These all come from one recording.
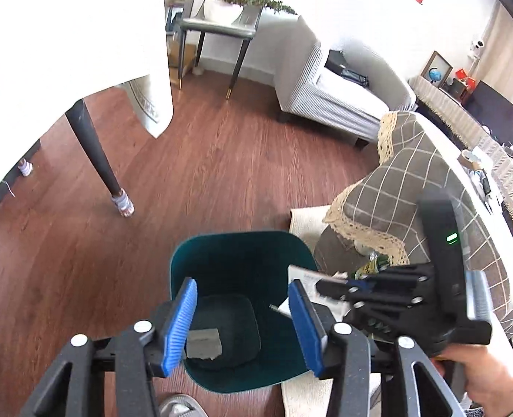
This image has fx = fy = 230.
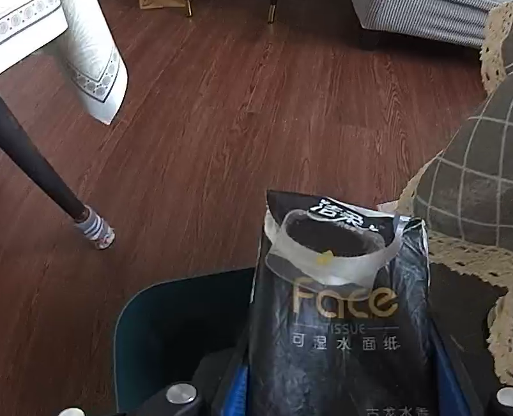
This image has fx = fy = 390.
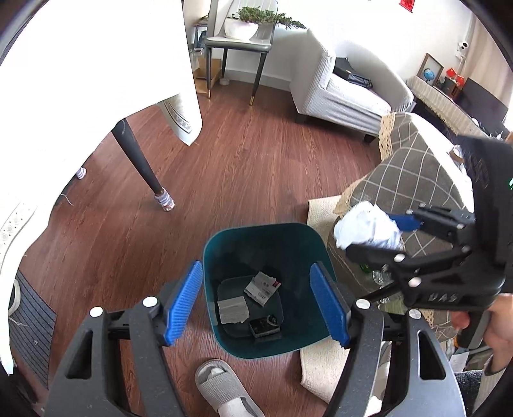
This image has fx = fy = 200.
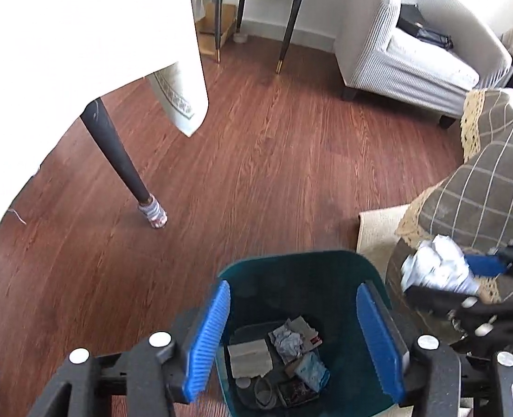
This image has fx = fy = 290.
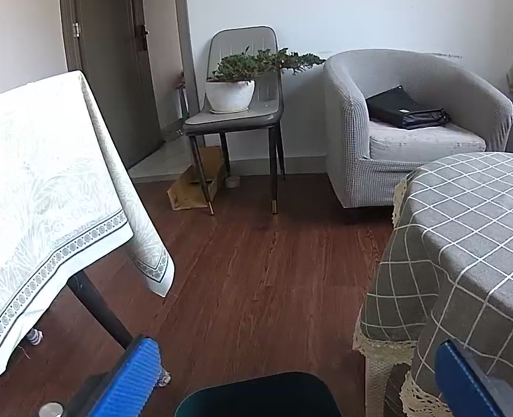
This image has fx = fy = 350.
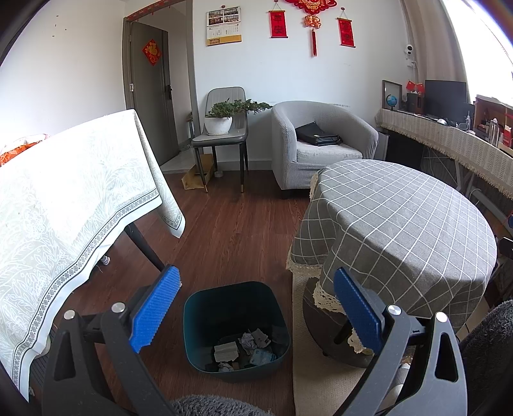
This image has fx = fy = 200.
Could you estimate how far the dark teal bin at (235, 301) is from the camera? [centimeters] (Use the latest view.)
Depth: 50.6cm.
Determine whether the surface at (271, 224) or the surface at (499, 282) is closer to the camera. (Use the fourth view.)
The nearer one is the surface at (499, 282).
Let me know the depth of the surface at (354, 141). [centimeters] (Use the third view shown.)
About 115.9cm.
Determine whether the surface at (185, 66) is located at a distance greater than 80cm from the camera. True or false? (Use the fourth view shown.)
false
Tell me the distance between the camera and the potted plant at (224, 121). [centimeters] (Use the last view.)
I'd say 135.9cm.
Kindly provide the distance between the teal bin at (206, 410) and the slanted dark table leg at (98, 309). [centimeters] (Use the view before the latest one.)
About 31.5cm, straight-line.
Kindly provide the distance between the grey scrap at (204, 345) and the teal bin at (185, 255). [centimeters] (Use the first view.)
About 24.9cm, straight-line.
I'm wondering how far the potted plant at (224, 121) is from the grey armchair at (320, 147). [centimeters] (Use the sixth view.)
Best guess: 72.5cm.
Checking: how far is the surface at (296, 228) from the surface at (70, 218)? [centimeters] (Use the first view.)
Approximately 71.9cm.
